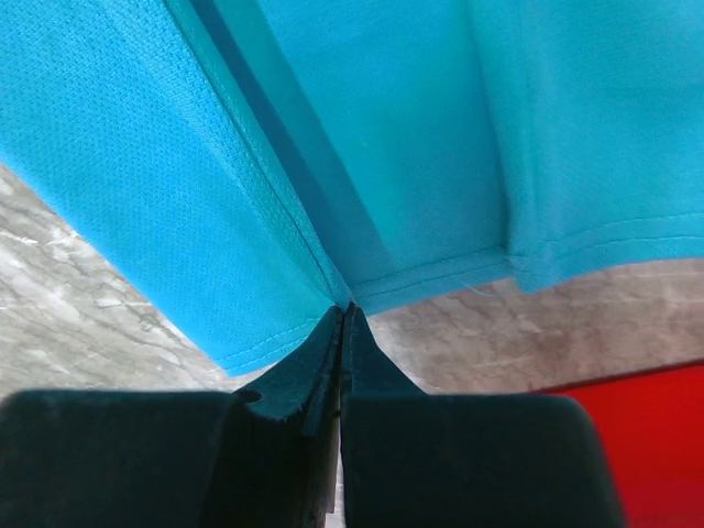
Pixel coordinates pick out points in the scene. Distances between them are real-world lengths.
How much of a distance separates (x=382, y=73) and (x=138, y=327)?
0.155 metres

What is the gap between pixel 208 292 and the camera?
16.7 centimetres

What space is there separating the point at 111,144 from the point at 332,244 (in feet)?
0.250

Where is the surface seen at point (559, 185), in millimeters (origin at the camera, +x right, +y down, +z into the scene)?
(63, -24, 136)

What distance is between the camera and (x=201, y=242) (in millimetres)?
152

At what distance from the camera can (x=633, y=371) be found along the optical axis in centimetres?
21.8

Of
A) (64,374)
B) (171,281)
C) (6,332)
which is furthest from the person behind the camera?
(64,374)

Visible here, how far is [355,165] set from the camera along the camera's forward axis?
13.7cm

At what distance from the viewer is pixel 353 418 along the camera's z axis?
0.033 meters

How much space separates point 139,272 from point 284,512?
0.131m

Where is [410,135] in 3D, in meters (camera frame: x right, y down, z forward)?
(0.015, -0.038, 0.131)

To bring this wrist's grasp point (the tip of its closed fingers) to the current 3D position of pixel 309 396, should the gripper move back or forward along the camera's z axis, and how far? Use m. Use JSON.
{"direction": "back", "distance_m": 0.075}

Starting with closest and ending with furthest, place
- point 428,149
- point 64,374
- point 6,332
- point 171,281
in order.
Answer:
point 428,149 < point 171,281 < point 6,332 < point 64,374

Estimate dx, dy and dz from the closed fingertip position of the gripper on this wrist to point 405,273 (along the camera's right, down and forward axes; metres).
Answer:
(0.022, -0.014, 0.016)

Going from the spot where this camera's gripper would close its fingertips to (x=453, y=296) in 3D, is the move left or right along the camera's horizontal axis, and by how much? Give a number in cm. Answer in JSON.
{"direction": "right", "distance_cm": 4.4}

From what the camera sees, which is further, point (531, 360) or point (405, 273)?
point (531, 360)

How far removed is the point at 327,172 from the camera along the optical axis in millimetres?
139

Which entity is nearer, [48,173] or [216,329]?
[48,173]

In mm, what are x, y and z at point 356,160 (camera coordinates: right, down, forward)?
(-1, -32, 136)

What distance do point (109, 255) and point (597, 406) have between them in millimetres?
229

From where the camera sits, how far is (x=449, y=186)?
0.467ft

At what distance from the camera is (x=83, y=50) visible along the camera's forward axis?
11.1 cm

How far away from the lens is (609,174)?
0.445 ft

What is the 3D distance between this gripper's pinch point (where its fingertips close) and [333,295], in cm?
0.9

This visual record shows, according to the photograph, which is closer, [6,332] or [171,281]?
[171,281]

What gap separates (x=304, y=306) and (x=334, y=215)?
0.039 meters

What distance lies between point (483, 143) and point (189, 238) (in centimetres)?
10.3
